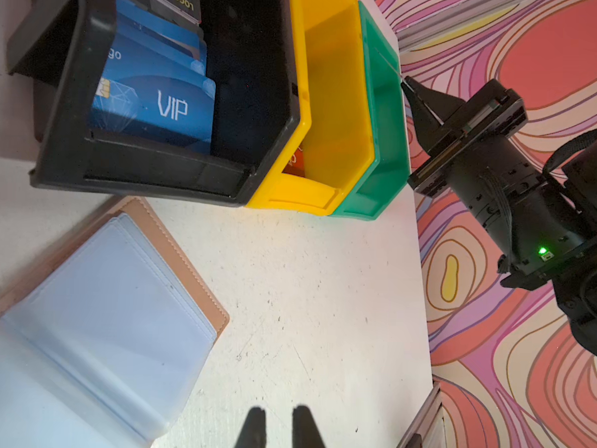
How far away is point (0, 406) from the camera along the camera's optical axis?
0.12 metres

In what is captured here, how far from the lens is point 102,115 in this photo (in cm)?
16.3

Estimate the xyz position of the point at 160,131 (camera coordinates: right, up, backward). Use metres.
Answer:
(-0.081, 0.050, -0.192)

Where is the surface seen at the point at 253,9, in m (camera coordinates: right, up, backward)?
(-0.029, 0.125, -0.212)

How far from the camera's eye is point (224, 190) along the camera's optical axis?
0.660 feet

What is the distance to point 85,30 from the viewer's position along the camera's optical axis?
0.10 metres

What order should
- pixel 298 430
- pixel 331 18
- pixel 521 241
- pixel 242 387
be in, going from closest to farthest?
1. pixel 298 430
2. pixel 242 387
3. pixel 521 241
4. pixel 331 18

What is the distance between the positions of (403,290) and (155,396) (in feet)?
1.65

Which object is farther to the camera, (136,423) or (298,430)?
(136,423)

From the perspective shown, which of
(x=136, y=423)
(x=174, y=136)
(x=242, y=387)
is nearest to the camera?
(x=136, y=423)

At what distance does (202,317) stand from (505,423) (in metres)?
0.73

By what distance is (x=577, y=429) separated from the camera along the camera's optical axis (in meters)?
0.61

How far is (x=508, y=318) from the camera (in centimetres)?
67.5

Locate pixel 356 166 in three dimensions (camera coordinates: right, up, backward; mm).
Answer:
(50, 47, -300)

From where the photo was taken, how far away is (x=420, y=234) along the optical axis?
30.36 inches

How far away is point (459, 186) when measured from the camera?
29.7cm

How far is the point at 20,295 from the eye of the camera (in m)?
0.14

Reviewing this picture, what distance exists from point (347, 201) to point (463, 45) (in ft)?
2.06

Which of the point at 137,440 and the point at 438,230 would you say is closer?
the point at 137,440

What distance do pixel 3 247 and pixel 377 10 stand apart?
699mm

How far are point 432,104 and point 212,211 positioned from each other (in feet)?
0.71

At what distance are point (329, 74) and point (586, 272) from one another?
0.25 metres
